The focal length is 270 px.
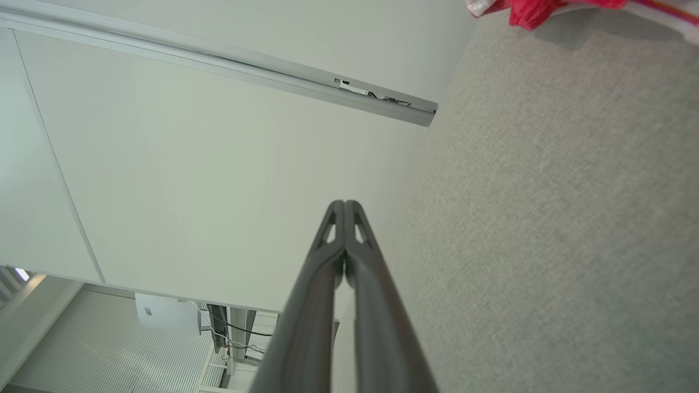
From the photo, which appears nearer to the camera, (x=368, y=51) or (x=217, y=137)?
(x=368, y=51)

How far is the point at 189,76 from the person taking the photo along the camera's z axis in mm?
612

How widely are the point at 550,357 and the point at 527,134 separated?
0.460 feet

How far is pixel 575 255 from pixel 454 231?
0.363 ft

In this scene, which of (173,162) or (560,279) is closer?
(560,279)

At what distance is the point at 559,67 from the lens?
170 mm

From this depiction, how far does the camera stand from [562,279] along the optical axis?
0.466 feet

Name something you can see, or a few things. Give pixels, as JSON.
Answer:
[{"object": "garment", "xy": [532, 11]}]

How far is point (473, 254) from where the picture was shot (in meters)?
0.214

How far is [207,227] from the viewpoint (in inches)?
35.48

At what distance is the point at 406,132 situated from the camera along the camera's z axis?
2.261 ft

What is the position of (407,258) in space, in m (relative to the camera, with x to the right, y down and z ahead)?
(0.075, 0.083, 0.336)

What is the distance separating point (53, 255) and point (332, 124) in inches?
48.44

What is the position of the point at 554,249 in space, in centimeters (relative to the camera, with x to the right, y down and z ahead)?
(11.9, 3.3, 15.0)

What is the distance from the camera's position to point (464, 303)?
213 millimetres

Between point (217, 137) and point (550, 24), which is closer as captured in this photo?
point (550, 24)

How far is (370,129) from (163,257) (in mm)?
917

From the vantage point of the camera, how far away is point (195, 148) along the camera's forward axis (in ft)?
2.371
